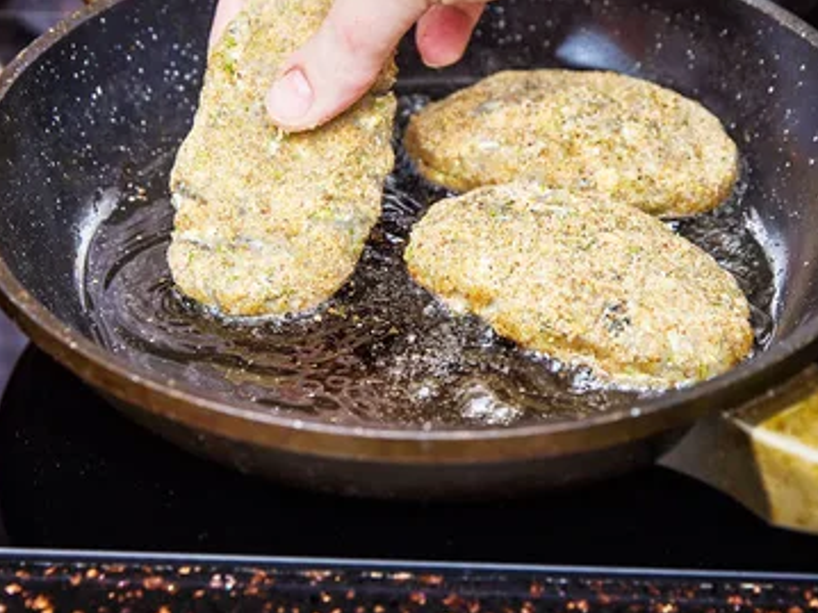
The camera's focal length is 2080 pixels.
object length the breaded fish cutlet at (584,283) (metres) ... 0.103
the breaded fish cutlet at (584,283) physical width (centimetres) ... 4.7
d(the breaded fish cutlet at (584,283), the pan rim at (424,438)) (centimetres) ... 11.7
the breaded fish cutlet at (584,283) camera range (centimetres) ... 59.9
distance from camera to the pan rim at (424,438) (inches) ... 19.5
